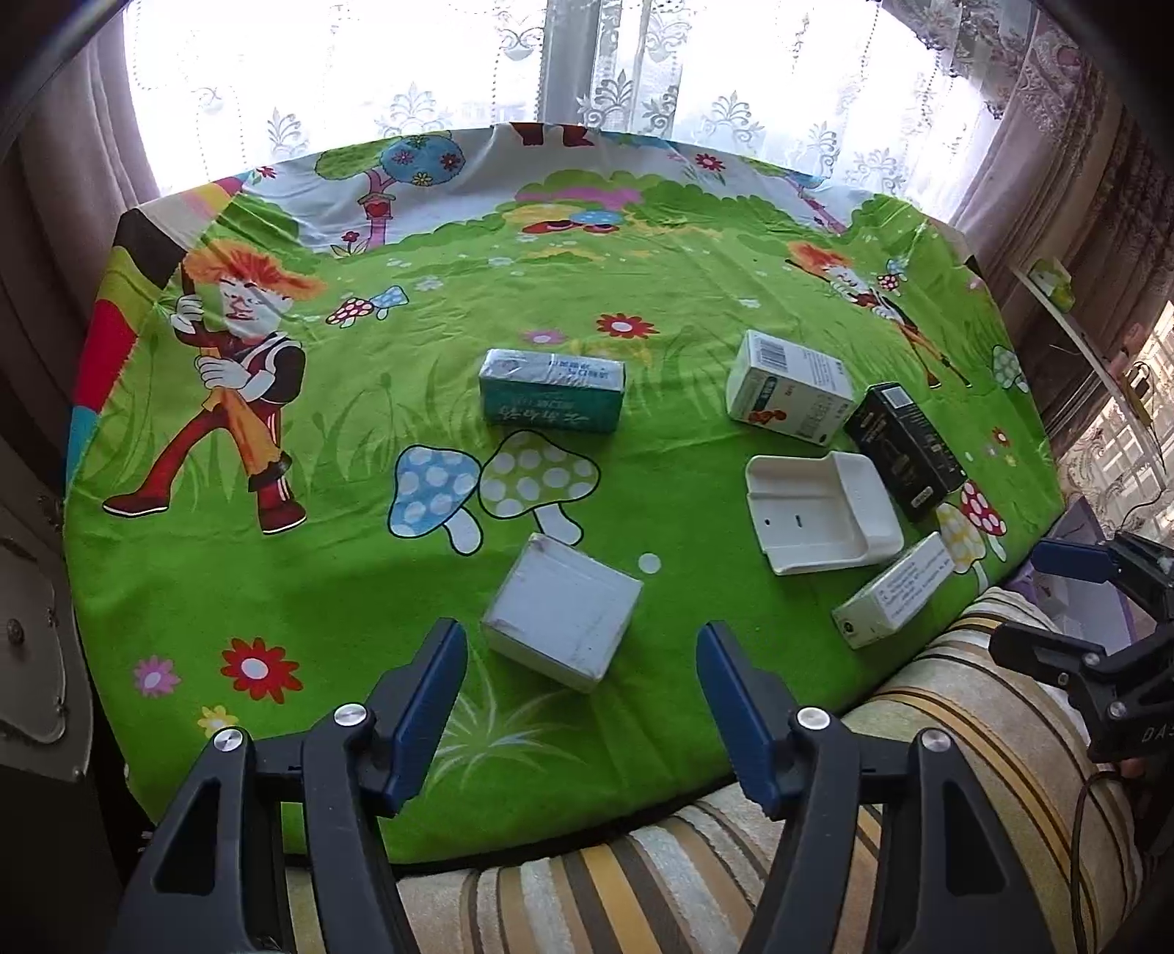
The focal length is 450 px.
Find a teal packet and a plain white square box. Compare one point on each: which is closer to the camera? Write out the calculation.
Teal packet: at (540, 389), depth ≈ 20.7 cm
Plain white square box: at (560, 614), depth ≈ 14.8 cm
Comparison: 14.8 < 20.7
Answer: plain white square box
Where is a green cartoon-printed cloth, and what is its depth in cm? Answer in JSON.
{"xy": [295, 326], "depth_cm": 26.1}
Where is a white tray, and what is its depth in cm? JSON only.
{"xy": [817, 511], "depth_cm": 22.2}
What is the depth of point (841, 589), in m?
0.201
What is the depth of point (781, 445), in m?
0.245
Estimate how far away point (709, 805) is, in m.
0.144
